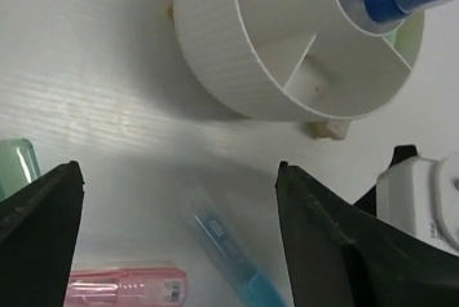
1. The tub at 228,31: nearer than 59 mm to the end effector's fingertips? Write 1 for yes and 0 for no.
0
